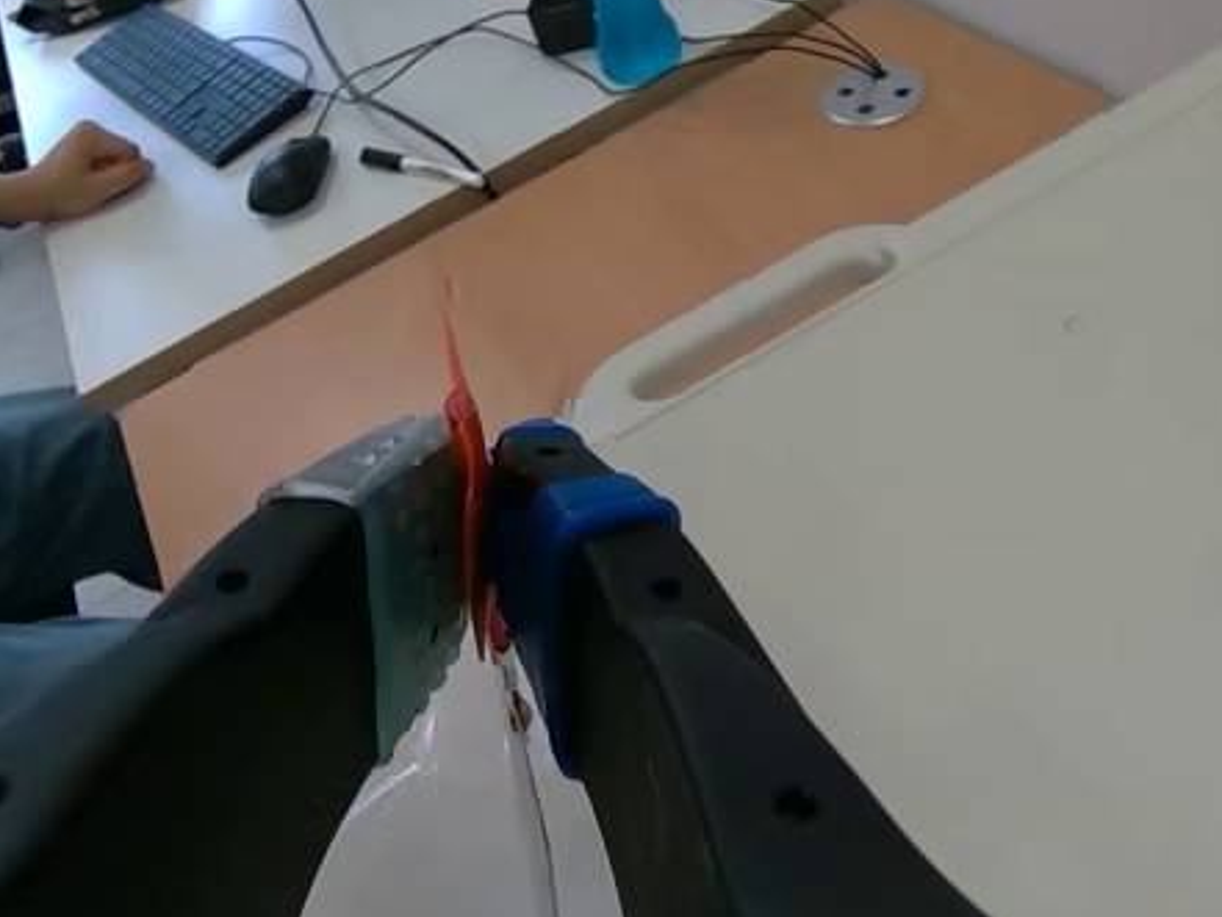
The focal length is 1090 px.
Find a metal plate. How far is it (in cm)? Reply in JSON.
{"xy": [863, 98], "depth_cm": 79.1}
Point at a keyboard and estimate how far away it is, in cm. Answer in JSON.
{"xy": [211, 95], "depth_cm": 103.7}
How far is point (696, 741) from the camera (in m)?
0.07
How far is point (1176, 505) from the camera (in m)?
0.28
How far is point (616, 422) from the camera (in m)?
0.35
